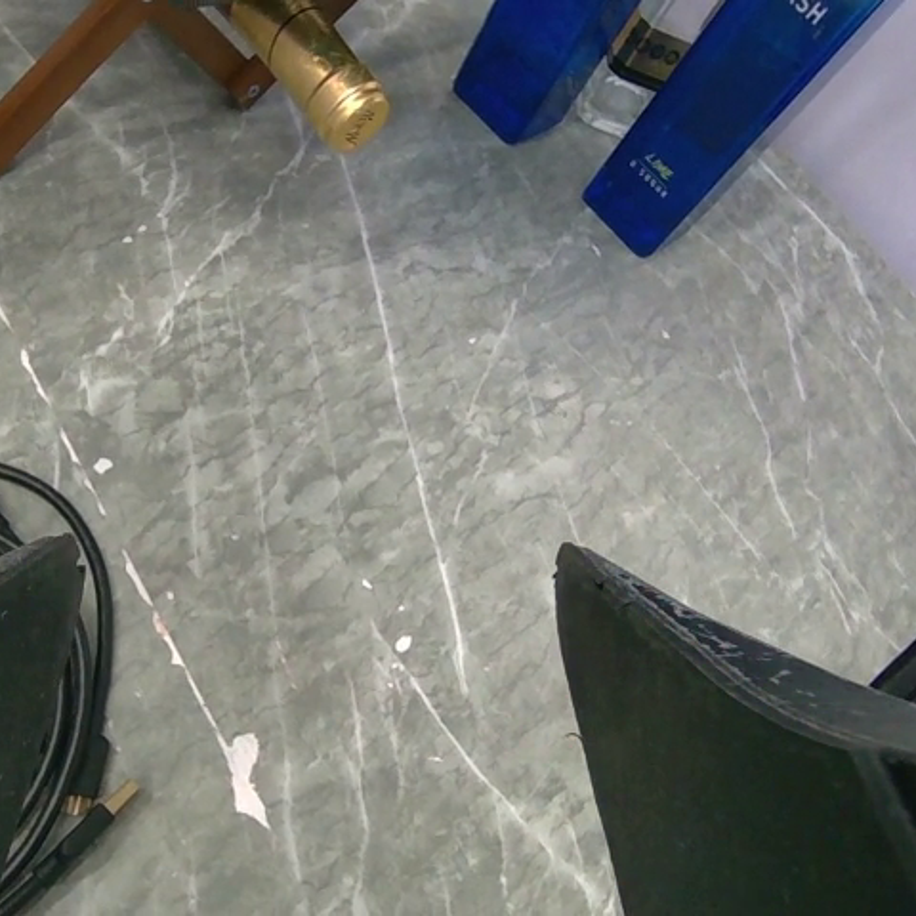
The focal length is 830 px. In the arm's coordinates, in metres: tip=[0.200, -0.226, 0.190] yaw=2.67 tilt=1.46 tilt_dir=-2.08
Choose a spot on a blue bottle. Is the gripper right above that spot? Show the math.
Blue bottle: pixel (770, 39)
Spot straight below the gripper: (162, 763)
Offset right in the image ≈ 0.235 m
Offset up in the image ≈ 0.339 m
Image right, in the arm's axes = (cos(yaw), sin(yaw)) = (cos(2.67), sin(2.67)) = (-0.891, 0.454)
Image up, in the arm's axes = (-sin(yaw), cos(yaw)) = (-0.454, -0.891)
Move = offset right × image right + offset up × image up = 0.235 × (-0.891, 0.454) + 0.339 × (-0.454, -0.891) = (-0.363, -0.195) m
New position = tip + move = (0.200, -0.226) + (-0.363, -0.195) = (-0.163, -0.421) m
Length of the move = √((-0.363)² + (-0.195)²) = 0.412 m
Lined up (within 0.02 m)? 0.412 ≥ 0.02, so no
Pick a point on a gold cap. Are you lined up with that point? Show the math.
Gold cap: pixel (331, 84)
Spot straight below the gripper: (162, 763)
Offset right in the image ≈ 0.010 m
Offset up in the image ≈ 0.200 m
Image right, in the arm's axes = (cos(yaw), sin(yaw)) = (cos(2.67), sin(2.67)) = (-0.891, 0.454)
Image up, in the arm's axes = (-sin(yaw), cos(yaw)) = (-0.454, -0.891)
Move = offset right × image right + offset up × image up = 0.010 × (-0.891, 0.454) + 0.200 × (-0.454, -0.891) = (-0.100, -0.174) m
New position = tip + move = (0.200, -0.226) + (-0.100, -0.174) = (0.100, -0.400) m
Length of the move = √((-0.100)² + (-0.174)²) = 0.201 m
Lined up (within 0.02 m)? 0.201 ≥ 0.02, so no
